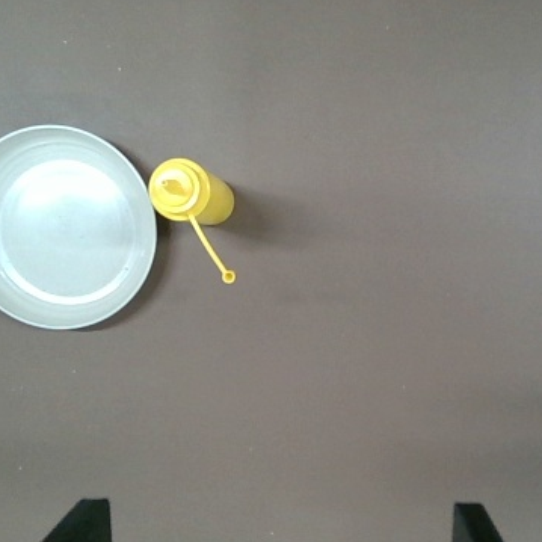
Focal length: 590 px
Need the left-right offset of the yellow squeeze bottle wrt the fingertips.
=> left by 9.2 cm
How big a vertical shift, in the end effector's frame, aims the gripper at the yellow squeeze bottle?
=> up by 10.9 cm
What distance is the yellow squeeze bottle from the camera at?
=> 44.3 cm
